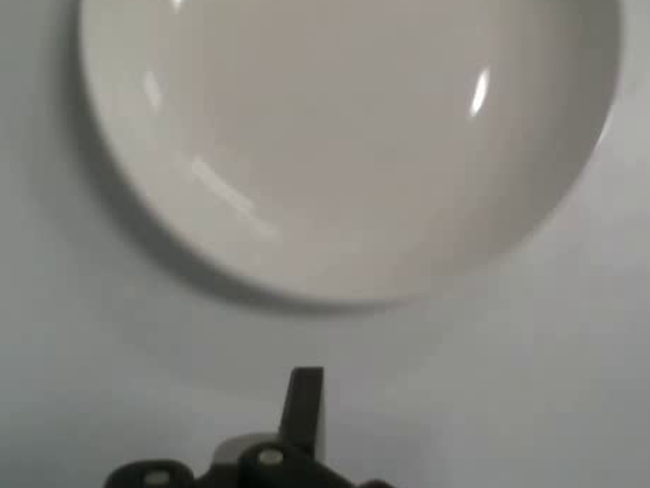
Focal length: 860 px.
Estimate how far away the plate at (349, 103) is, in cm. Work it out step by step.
Actual span ~ 17.2 cm
Opposite edges: (93, 107), (609, 107)
Span in the image = 609 - 93 = 516 px
Depth = focal length * actual span / span in the image = 860 * 17.2 / 516 = 28.7 cm
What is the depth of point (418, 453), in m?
0.311
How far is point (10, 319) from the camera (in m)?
0.298
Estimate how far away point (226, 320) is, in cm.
30.6
